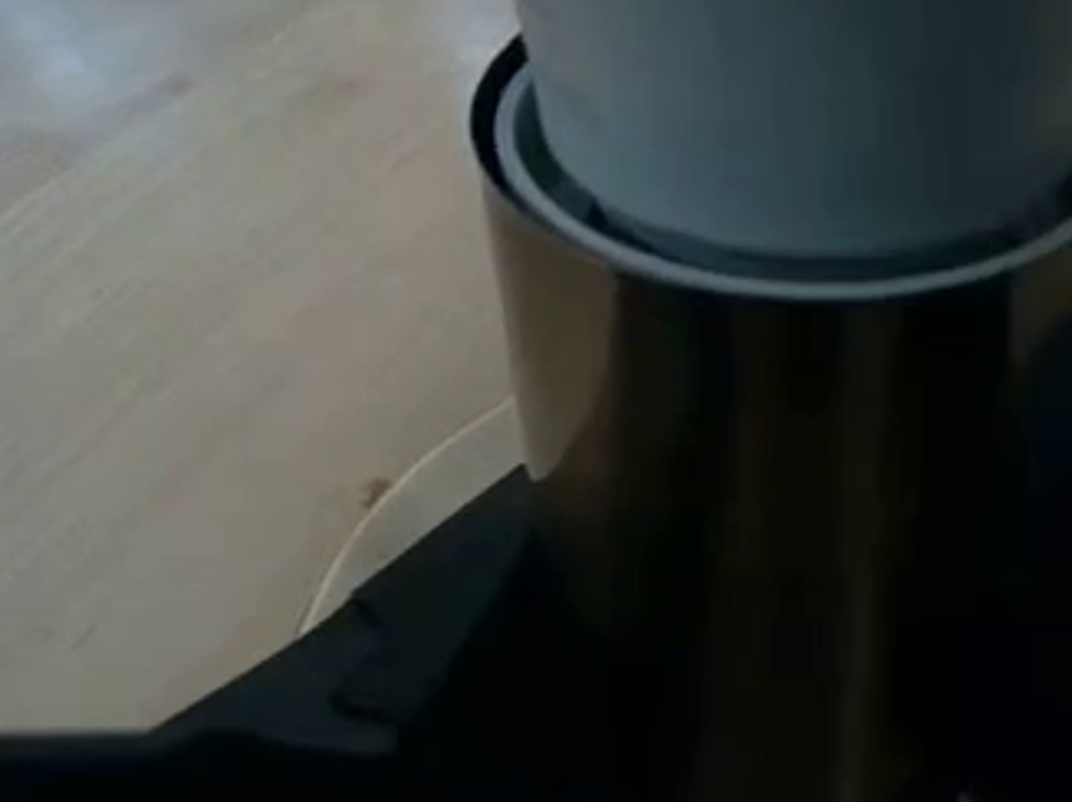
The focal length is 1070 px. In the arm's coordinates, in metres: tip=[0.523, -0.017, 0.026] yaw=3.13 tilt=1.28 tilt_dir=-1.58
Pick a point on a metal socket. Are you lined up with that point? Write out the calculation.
Metal socket: at (761, 586)
Going straight down, the gripper lands at: (757, 683)
Error right in the picture ≈ -0.004 m
Error up in the picture ≈ -0.028 m, after correcting for the viewing angle (in raw pixels, the point is above the landing spot)
Picture right, in the arm's axes = (cos(yaw), sin(yaw)) = (cos(3.13), sin(3.13)) = (-1.000, 0.012)
Picture up, in the arm's axes = (-sin(yaw), cos(yaw)) = (-0.012, -1.000)
Move = error right * picture right + error up * picture up = -0.004 * (-1.000, 0.012) + (-0.028) * (-0.012, -1.000) = (0.004, 0.028) m
New position = tip + move = (0.523, -0.017) + (0.004, 0.028) = (0.527, 0.011) m
Length of the move = sqrt(0.004^2 + 0.028^2) = 0.028 m
Lined up (within 0.02 m)? 0.028 >= 0.02, so no
